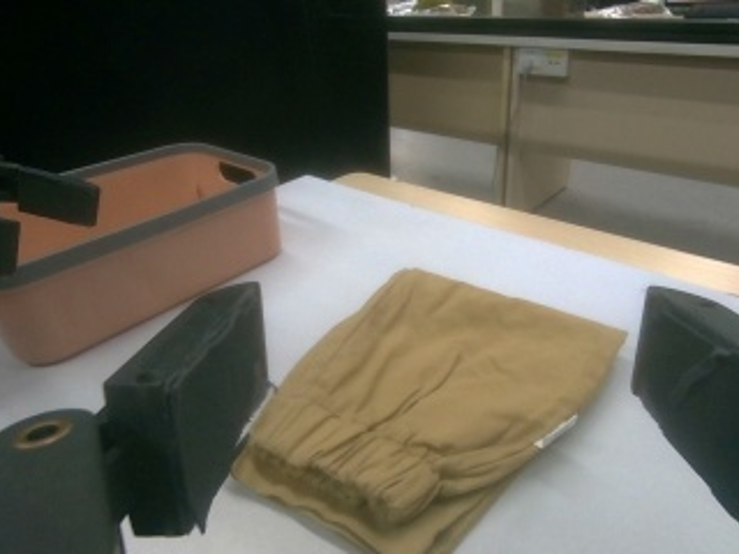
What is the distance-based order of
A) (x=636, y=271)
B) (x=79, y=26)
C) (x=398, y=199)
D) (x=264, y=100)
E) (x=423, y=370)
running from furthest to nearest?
1. (x=264, y=100)
2. (x=79, y=26)
3. (x=398, y=199)
4. (x=636, y=271)
5. (x=423, y=370)

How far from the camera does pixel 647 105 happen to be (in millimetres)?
1500

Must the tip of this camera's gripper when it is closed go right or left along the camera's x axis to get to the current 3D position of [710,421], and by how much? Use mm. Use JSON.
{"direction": "right", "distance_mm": 35}

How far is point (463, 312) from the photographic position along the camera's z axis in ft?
1.278

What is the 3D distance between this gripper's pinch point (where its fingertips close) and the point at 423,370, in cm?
23.8

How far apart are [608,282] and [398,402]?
246 mm

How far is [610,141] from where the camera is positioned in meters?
1.624

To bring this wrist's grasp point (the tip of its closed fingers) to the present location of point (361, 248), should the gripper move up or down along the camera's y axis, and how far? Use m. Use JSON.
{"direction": "up", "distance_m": 0.037}

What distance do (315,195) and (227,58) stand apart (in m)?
0.736

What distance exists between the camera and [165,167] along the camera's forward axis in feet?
1.961

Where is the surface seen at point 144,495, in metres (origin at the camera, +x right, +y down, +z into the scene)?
(-0.030, 0.029, 0.068)

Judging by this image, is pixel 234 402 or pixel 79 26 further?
pixel 79 26

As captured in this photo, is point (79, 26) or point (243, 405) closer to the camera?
point (243, 405)

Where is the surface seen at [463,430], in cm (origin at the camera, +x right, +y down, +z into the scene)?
(5.3, 8.6, 27.7)

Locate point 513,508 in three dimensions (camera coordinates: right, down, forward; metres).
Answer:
(0.077, 0.124, 0.262)

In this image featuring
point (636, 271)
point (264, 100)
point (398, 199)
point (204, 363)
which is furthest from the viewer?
point (264, 100)

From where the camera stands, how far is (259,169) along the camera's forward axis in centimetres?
52.5

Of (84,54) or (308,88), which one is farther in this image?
(308,88)

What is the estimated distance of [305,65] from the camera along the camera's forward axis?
4.441 ft

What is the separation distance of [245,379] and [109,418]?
0.023 m

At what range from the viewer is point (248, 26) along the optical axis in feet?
3.991

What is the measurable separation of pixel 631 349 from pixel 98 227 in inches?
21.32

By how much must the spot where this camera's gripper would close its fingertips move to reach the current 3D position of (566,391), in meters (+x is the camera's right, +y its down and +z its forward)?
(0.104, 0.063, 0.186)

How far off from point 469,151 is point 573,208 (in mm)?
928

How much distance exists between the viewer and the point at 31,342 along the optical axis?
0.386 metres

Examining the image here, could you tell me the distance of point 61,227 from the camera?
0.536 m

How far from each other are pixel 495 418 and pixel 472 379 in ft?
0.169
